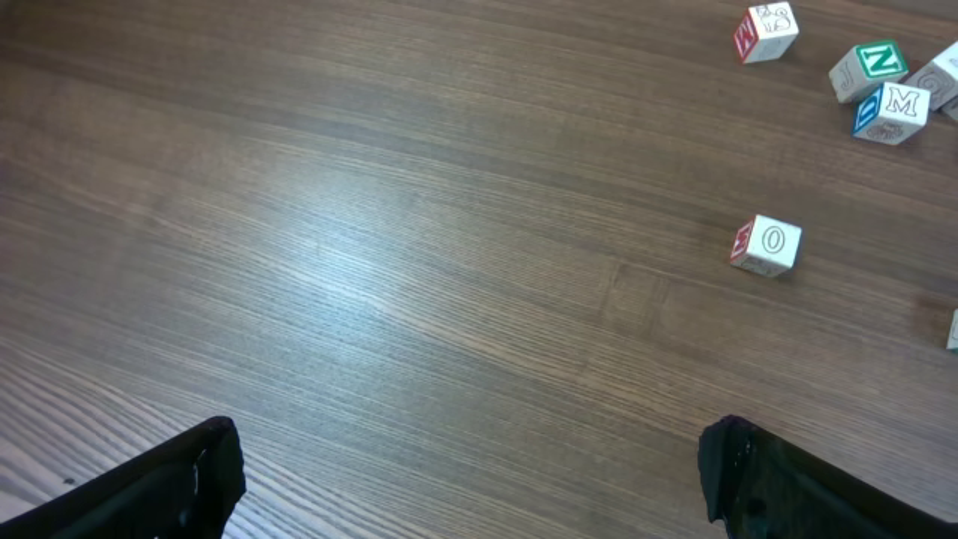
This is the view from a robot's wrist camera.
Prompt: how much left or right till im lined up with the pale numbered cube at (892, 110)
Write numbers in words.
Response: Thirty centimetres right.

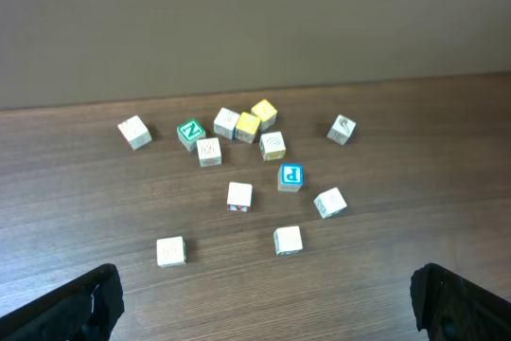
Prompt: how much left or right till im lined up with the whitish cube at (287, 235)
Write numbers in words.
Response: Two centimetres right.

